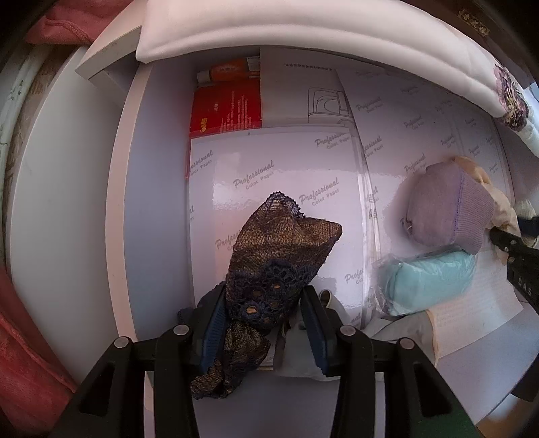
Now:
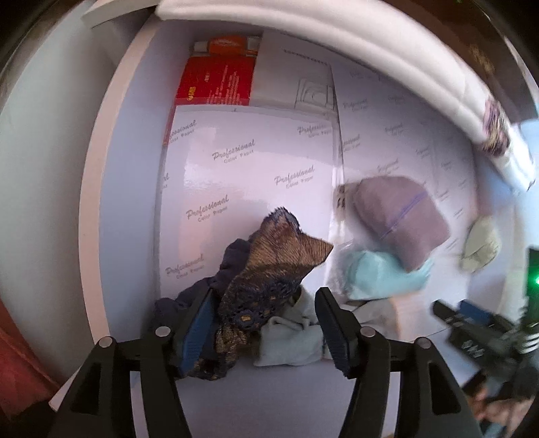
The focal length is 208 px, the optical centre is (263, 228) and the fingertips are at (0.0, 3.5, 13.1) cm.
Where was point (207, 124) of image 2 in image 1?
[224, 152]
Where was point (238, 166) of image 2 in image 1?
[260, 190]
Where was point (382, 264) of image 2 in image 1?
[422, 274]
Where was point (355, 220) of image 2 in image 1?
[390, 230]
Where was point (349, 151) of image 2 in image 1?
[372, 155]
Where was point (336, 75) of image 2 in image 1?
[343, 78]
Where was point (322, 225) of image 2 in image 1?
[356, 241]
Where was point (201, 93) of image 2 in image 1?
[213, 123]
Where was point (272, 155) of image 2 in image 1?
[293, 173]
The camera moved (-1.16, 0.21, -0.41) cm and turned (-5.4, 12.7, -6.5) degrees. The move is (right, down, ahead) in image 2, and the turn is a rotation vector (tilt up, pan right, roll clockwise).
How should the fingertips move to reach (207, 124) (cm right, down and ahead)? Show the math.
Match in image 1: (224, 152)
Lens distortion: too large to triangulate
Depth ≈ 13.9 cm
Right of the camera ≈ -4.3 cm
Down from the camera ≈ -7.9 cm
From the fingertips = (right, down, depth) - fingertips = (-4.3, -7.9, 13.9) - (0.0, 3.5, 13.1) = (-4.3, -11.4, 0.8) cm
Between the fingers? no
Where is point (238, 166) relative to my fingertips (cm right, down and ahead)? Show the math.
Match in image 1: (260, 190)
Lens distortion: too large to triangulate
Depth ≈ 14.4 cm
Right of the camera ≈ -1.9 cm
Down from the camera ≈ -4.4 cm
From the fingertips = (right, down, depth) - fingertips = (-1.9, -4.4, 14.4) - (0.0, 3.5, 13.1) = (-1.9, -7.9, 1.3) cm
Between the fingers? no
